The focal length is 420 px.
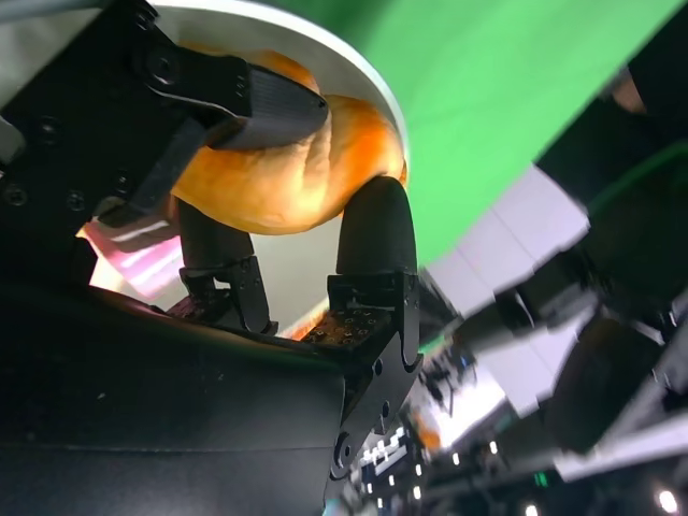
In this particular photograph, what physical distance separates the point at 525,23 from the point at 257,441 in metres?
0.370

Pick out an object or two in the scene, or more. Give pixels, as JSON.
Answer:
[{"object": "bread", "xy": [278, 161]}]

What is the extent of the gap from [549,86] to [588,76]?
0.272 feet

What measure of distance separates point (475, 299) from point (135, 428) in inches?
110.05

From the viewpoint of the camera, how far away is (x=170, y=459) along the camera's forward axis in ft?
0.178

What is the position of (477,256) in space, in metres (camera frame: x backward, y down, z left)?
(-2.626, -0.005, -0.806)

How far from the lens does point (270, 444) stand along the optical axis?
0.068 meters

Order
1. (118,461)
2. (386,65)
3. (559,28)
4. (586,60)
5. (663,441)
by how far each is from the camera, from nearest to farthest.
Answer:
1. (118,461)
2. (386,65)
3. (559,28)
4. (586,60)
5. (663,441)

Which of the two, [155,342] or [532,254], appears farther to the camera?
[532,254]

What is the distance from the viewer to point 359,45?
24.3 cm

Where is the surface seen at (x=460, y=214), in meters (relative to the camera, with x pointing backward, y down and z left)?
(-0.661, -0.068, -0.176)

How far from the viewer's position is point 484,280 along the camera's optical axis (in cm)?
263.3

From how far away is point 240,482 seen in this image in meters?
0.063

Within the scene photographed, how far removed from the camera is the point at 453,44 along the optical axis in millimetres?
294

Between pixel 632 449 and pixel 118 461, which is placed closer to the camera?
pixel 118 461

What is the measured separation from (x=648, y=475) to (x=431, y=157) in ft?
17.195

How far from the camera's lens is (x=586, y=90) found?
0.527m

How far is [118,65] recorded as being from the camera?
66 millimetres
